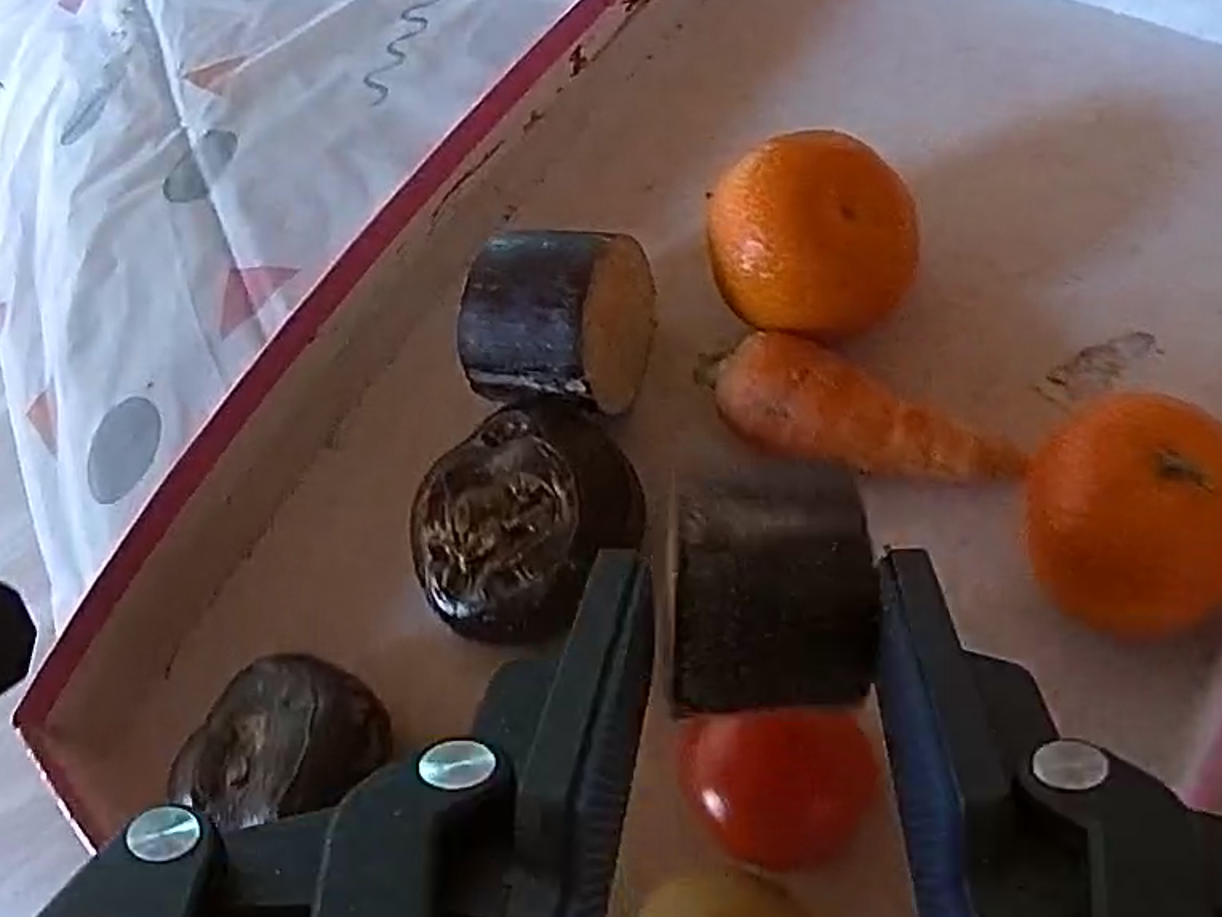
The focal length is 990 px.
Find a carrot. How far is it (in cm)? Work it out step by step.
Pixel: (794, 394)
Opposite edges: (723, 362), (961, 481)
Size in the image = sqrt((961 - 723)^2 + (481 - 362)^2) = 266 px
Real size ≈ 4.8 cm
Distance from the camera = focal length * real size / size in the image = 990 * 4.8 / 266 = 17.9 cm
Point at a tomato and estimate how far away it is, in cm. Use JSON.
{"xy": [784, 783], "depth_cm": 13.2}
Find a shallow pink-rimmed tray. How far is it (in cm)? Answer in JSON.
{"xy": [1131, 119], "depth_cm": 22.0}
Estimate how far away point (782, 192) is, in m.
0.18
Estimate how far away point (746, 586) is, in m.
0.11
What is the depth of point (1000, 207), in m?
0.21
